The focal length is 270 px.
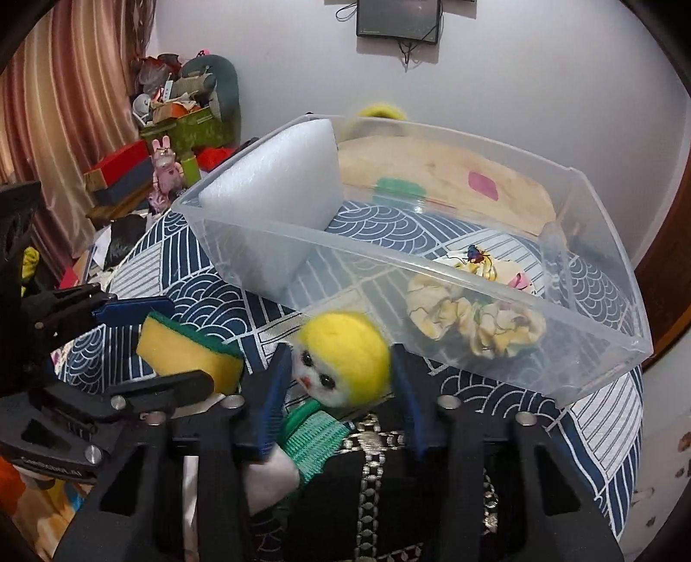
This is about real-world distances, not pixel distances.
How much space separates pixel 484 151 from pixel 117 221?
84.3 cm

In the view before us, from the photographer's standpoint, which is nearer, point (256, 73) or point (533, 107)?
point (533, 107)

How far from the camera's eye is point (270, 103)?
1275 mm

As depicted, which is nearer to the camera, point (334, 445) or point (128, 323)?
point (334, 445)

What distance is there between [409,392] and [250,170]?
0.136 metres

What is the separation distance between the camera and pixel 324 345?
0.104 metres

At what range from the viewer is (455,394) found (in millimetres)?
122

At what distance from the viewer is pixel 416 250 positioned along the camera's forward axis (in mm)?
184

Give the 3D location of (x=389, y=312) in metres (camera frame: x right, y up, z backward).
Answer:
(0.023, -0.011, -0.116)

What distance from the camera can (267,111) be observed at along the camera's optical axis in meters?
1.315

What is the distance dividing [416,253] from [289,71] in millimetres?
1514

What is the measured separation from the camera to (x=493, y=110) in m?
0.950

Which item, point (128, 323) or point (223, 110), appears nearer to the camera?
point (128, 323)

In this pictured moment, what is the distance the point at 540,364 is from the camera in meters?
0.092

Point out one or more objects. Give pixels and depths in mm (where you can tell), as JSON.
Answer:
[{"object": "metal chain", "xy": [375, 484]}, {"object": "bin", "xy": [604, 342]}, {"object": "wooden board", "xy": [453, 173], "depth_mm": 191}]

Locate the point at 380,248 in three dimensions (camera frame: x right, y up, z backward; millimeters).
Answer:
(14, 13, -90)

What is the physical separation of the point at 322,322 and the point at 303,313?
5.3 centimetres

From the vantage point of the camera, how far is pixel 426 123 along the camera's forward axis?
1.144 metres
